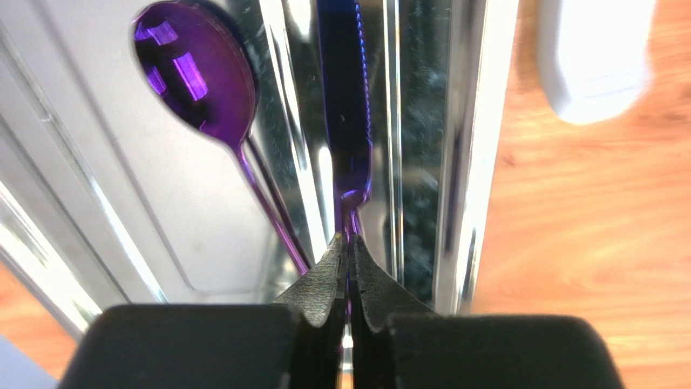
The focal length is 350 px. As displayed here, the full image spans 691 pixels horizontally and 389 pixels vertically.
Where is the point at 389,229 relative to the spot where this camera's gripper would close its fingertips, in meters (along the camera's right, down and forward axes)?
(0.022, -0.001, 0.043)

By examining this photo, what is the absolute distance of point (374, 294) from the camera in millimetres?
84

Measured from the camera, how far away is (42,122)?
155mm

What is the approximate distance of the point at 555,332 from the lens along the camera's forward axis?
3.2 centimetres

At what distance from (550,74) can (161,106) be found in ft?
0.522

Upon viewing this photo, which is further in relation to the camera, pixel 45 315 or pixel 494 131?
pixel 45 315

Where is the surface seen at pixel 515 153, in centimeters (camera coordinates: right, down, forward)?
(7.9, -2.1, 16.8)

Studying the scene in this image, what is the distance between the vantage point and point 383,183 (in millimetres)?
176

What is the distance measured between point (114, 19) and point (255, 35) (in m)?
0.053

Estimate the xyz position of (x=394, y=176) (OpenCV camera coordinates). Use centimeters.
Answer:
(2.2, -1.1, 17.4)

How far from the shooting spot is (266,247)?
199mm

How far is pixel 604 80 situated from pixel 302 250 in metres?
0.158

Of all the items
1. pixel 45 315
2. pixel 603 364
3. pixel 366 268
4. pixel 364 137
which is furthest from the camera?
pixel 45 315

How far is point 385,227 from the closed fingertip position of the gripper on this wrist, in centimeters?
4.7

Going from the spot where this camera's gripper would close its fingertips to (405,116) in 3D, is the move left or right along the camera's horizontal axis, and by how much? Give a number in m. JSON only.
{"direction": "right", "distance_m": 0.025}

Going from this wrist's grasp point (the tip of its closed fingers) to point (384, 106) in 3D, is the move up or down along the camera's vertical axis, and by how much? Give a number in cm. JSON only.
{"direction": "up", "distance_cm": 5.9}

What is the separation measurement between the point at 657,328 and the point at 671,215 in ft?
0.371

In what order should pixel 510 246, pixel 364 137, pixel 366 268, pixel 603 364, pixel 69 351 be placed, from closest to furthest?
pixel 603 364, pixel 366 268, pixel 364 137, pixel 510 246, pixel 69 351

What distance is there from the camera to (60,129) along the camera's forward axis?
0.515ft

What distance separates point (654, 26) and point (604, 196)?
82mm

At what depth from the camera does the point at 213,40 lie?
120 mm

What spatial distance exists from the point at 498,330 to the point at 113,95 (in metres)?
0.173

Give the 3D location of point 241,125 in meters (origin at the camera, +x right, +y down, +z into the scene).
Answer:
(-0.043, -0.029, 0.140)

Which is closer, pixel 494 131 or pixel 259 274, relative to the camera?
pixel 494 131

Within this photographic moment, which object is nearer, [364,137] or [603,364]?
[603,364]

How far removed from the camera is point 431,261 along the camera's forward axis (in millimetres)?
205

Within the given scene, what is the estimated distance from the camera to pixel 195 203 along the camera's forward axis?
0.181 meters
